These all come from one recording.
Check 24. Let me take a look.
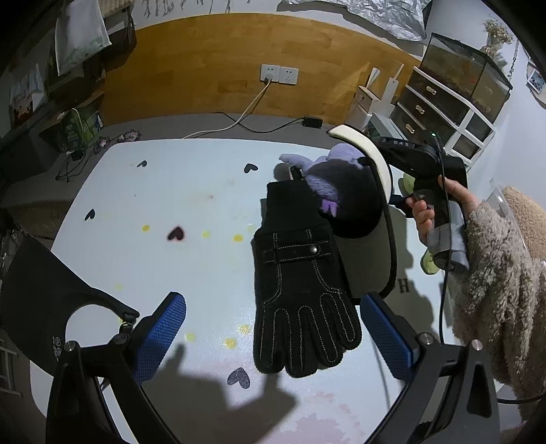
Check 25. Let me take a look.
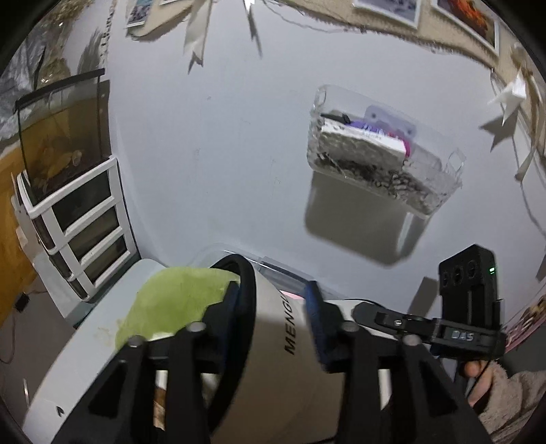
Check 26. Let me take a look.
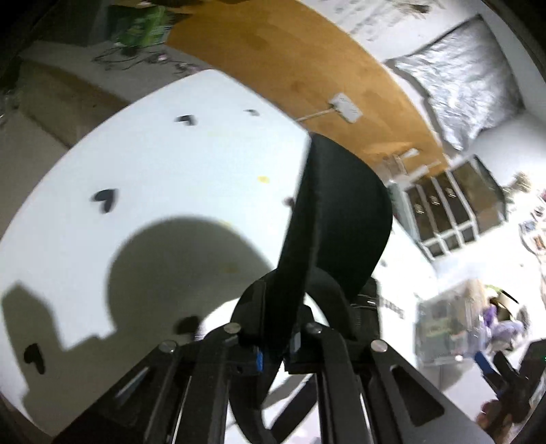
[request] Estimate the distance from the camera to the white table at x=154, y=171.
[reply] Approx. 21.2 centimeters.
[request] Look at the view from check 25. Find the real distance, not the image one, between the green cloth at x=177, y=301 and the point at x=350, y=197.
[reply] Approx. 20.1 centimeters.
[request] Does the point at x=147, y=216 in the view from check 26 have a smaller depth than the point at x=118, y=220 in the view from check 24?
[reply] Yes.
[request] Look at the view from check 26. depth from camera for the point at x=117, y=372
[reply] Approx. 11.4 centimeters.
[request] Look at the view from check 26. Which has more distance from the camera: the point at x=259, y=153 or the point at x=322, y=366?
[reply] The point at x=259, y=153.
